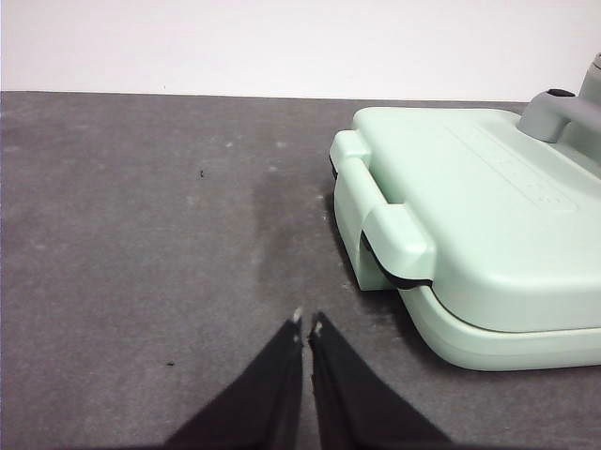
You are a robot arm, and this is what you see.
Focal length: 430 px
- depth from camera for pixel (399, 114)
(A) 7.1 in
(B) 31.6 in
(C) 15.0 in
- C
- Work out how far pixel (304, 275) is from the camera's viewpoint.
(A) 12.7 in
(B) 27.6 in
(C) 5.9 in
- A
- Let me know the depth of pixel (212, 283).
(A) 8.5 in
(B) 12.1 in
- B
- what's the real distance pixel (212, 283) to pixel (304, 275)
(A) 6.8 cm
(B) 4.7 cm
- A
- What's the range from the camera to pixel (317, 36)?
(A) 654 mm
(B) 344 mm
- A
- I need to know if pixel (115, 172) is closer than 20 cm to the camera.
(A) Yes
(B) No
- B
